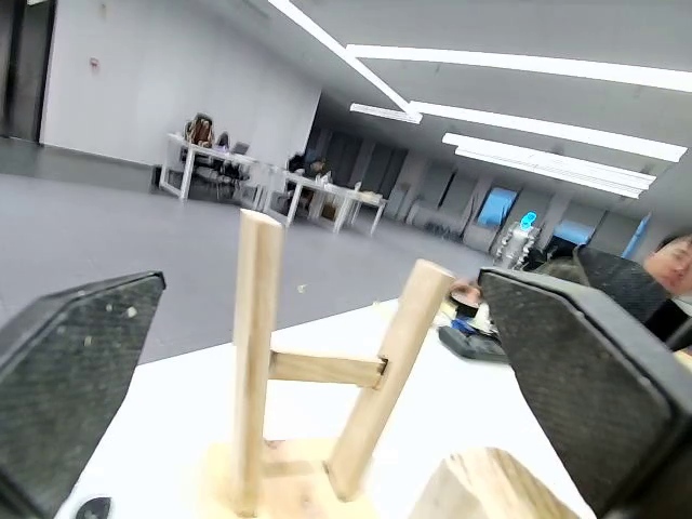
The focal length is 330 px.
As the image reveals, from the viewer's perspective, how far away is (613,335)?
0.064 metres

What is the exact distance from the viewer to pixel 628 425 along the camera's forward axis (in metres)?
0.060

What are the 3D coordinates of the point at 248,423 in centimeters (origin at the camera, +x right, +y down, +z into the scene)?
(-6.2, 10.4, 22.2)

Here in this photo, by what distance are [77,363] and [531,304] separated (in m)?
0.107

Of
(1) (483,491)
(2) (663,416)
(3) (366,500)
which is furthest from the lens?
(3) (366,500)

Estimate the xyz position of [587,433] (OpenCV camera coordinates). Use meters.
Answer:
(0.052, 0.034, 0.068)

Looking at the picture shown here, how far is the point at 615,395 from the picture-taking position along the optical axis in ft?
0.204

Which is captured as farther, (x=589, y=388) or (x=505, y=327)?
(x=505, y=327)

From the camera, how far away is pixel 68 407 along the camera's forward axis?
0.233 ft

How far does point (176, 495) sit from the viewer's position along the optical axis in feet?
0.826

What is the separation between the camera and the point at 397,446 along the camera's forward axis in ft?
1.291

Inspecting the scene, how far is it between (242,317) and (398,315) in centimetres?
13.4

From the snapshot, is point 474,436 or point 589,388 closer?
point 589,388

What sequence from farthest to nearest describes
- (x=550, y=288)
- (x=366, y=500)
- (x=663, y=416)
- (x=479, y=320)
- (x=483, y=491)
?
(x=479, y=320), (x=366, y=500), (x=483, y=491), (x=550, y=288), (x=663, y=416)

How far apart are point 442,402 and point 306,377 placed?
343 mm

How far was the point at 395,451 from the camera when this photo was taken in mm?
384

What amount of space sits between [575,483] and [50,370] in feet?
0.376

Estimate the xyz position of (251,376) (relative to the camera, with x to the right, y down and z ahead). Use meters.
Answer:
(-0.057, 0.069, 0.210)

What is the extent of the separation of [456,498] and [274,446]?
176 mm

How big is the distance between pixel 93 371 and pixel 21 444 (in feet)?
0.062

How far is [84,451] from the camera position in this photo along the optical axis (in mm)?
76

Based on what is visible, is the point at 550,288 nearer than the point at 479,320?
Yes

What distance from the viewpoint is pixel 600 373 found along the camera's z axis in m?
0.065
